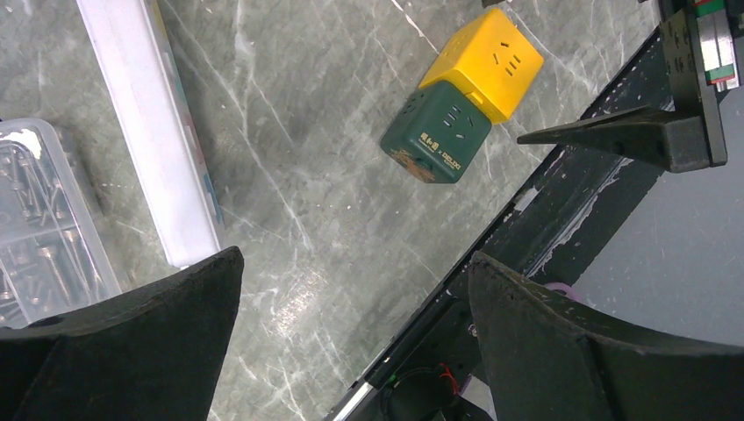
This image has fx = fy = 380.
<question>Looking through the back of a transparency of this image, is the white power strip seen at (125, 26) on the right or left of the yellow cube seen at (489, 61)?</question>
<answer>Right.</answer>
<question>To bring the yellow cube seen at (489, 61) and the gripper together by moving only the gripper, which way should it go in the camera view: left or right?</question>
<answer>Right.</answer>
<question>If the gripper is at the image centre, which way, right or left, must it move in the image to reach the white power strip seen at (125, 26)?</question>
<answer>Left.</answer>
